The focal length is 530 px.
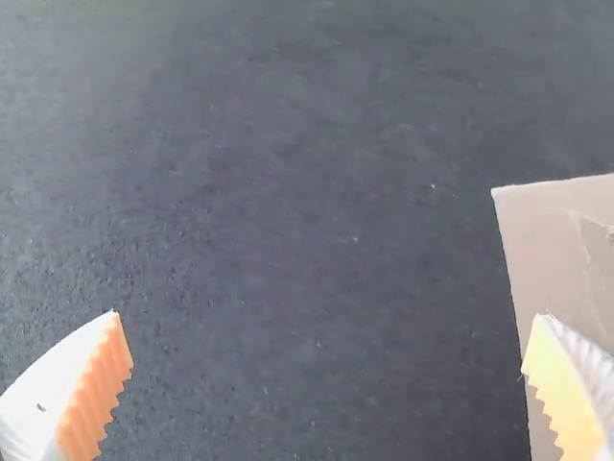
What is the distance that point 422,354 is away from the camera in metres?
0.271

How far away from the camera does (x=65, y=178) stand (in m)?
0.321

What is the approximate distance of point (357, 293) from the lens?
287mm

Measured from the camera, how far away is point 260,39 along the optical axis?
0.385m

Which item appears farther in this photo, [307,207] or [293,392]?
[307,207]

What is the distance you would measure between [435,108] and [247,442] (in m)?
0.249

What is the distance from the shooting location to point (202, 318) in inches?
10.94

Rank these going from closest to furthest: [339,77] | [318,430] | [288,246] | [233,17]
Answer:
[318,430]
[288,246]
[339,77]
[233,17]

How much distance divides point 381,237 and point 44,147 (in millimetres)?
253

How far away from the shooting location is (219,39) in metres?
0.387

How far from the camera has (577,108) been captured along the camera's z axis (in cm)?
36.3

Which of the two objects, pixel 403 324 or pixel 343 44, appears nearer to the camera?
pixel 403 324

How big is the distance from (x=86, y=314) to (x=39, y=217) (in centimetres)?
8.5

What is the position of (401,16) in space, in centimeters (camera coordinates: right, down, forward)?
(5.9, -18.6, 40.4)

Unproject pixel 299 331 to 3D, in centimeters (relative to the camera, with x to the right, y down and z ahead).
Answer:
(-1.6, 4.8, 27.6)

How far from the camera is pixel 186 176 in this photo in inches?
12.68

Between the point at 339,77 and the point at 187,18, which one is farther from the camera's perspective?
the point at 187,18

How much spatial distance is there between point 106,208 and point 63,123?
98 mm

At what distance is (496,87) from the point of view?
367 mm

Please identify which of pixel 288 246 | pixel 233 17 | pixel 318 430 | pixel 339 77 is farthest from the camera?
pixel 233 17

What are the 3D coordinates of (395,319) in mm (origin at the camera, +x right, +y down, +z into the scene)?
(35, 42, 280)

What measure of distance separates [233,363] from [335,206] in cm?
11.0

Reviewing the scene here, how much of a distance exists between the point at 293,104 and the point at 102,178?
5.51 inches
